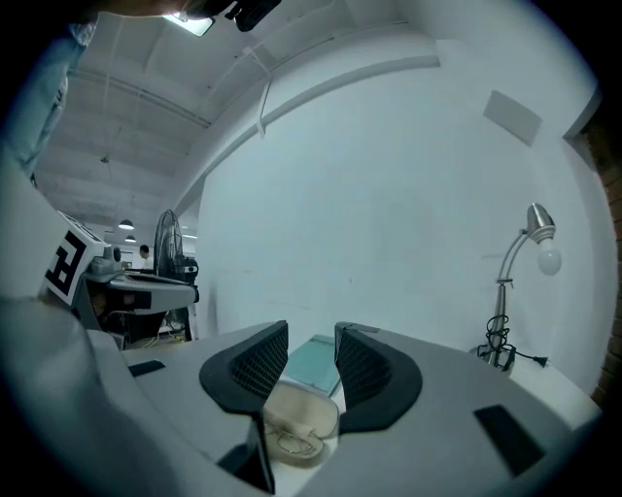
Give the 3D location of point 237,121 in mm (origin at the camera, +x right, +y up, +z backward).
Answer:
(-717, 1241, -1059)

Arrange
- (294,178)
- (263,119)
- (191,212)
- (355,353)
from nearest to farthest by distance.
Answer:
(355,353)
(294,178)
(263,119)
(191,212)

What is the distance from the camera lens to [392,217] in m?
0.439

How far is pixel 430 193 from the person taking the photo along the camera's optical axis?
0.380m

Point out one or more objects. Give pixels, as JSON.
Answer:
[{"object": "case", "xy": [303, 407]}]

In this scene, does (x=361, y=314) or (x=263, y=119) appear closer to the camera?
(x=361, y=314)

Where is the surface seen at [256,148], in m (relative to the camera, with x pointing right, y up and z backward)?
(-0.399, 0.732, -0.891)

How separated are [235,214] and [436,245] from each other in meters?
1.057

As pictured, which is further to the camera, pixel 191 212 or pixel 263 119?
pixel 191 212

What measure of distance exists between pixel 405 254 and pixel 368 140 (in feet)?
1.561

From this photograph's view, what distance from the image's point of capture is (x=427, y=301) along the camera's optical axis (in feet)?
1.179

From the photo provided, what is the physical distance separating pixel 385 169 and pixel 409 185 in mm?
108

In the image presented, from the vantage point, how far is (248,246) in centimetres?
79.0

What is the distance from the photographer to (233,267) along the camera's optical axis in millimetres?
851

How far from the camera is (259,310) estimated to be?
2.304ft

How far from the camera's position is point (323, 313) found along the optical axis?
0.527 metres

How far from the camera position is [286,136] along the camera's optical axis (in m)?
0.744

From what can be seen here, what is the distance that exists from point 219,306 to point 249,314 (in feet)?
1.246
